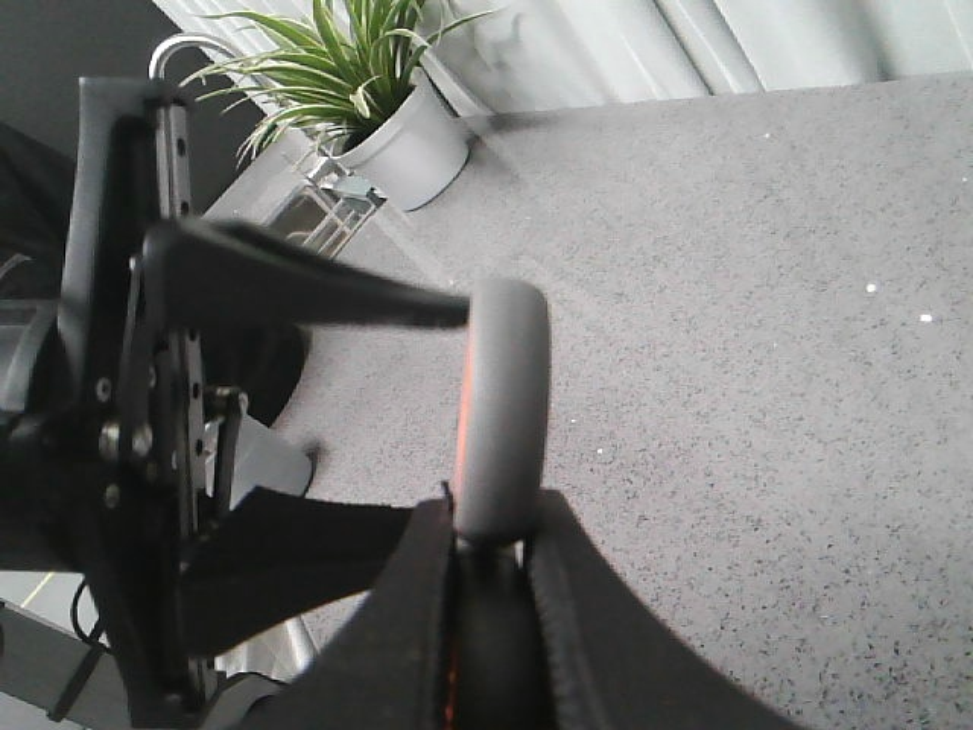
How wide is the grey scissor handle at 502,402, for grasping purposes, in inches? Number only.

0.4

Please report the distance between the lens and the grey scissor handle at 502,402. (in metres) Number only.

0.094

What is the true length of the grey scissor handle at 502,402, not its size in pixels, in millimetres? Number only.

35

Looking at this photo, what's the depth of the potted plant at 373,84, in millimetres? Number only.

1008

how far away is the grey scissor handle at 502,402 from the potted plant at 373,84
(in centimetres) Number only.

99.7

